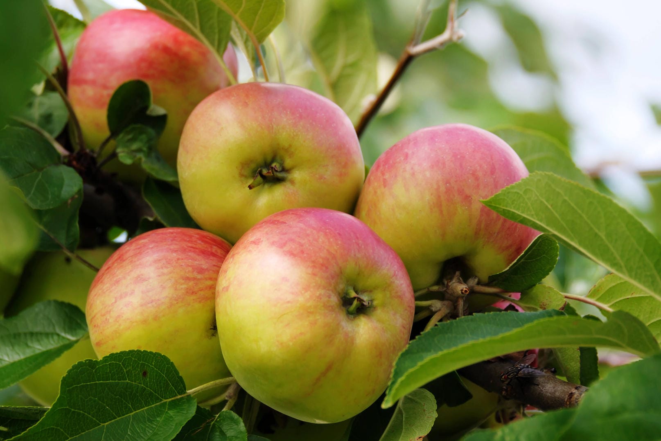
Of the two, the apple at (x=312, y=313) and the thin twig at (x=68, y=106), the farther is the thin twig.
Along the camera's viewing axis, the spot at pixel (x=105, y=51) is 0.370 m out.
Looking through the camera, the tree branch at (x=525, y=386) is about 0.293 m away.
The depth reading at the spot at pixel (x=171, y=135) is 0.373 m.
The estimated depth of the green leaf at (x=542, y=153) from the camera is 0.387 m.
